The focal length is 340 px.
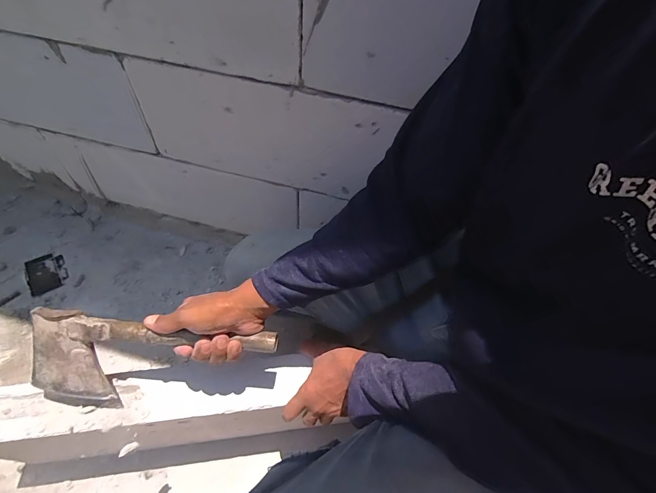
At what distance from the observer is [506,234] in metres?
0.31

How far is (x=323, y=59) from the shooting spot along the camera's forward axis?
1.543ft

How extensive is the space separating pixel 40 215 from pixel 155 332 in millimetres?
727

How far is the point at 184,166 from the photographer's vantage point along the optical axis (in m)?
0.70

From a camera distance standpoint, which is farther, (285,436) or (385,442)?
(285,436)

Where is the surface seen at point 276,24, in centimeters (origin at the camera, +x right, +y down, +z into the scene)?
(-6.8, -29.1, 44.5)

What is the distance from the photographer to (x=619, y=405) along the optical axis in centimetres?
22.6

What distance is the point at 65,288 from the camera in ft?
2.57

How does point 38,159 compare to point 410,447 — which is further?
point 38,159

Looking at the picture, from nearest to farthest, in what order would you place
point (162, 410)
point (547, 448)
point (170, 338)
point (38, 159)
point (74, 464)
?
point (547, 448), point (170, 338), point (162, 410), point (74, 464), point (38, 159)

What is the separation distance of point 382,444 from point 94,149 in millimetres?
789

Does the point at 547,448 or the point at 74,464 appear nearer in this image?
the point at 547,448

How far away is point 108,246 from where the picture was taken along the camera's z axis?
2.836 feet

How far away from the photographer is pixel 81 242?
856 millimetres

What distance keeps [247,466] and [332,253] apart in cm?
46.3

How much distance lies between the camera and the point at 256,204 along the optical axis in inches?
28.64

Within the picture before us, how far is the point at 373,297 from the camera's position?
18.89 inches

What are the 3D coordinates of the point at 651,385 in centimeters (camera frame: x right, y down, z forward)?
(21.4, 9.2, 22.5)

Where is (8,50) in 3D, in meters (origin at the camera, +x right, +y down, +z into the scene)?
(-0.556, -0.341, 0.590)

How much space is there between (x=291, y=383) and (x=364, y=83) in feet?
1.46

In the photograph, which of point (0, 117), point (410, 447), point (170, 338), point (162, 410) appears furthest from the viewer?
point (0, 117)

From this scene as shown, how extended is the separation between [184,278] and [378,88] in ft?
1.99

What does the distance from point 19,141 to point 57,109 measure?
20.2 centimetres
